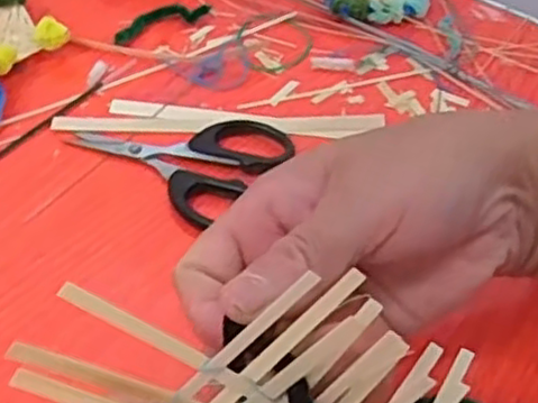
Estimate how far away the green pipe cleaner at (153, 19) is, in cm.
46.5
